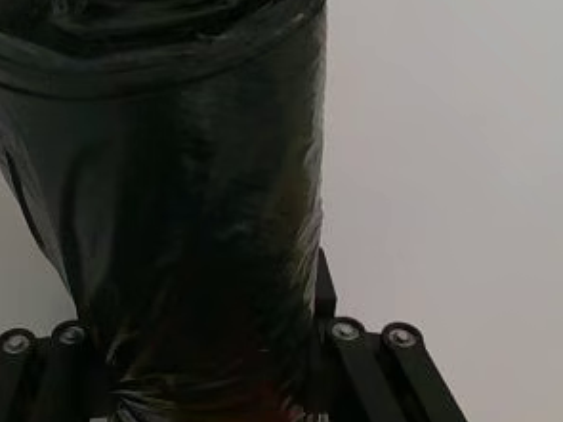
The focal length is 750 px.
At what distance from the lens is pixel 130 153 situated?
96mm

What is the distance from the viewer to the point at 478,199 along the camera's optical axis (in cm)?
26.4

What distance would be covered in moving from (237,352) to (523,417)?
0.27m

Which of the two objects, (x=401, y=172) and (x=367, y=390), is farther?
(x=401, y=172)

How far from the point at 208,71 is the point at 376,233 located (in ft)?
0.47

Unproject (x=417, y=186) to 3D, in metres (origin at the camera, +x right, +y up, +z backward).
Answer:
(0.040, 0.008, -0.236)

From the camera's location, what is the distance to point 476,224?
0.27m

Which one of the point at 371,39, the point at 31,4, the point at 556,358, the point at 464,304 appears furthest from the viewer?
the point at 556,358

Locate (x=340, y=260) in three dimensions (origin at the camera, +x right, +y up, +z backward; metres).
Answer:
(0.017, -0.014, -0.223)

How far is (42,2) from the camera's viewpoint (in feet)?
0.37

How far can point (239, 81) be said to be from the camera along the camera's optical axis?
0.10m

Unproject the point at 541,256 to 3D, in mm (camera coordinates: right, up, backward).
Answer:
(102, -18, -316)

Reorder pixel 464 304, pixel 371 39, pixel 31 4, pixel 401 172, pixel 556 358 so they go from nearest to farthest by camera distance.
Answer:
pixel 31 4 → pixel 371 39 → pixel 401 172 → pixel 464 304 → pixel 556 358

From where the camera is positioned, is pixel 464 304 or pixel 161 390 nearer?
pixel 161 390

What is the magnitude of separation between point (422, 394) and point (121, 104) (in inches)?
3.29

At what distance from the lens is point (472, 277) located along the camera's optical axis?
0.28 metres

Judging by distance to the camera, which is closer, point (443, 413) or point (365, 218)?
point (443, 413)

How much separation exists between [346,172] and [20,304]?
0.10 metres

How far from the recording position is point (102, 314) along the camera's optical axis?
4.91 inches

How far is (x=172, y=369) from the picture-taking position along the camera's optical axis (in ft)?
0.43

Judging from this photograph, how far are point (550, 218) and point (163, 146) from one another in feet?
0.80

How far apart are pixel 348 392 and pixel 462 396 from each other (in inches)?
7.06

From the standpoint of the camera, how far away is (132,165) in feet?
0.32
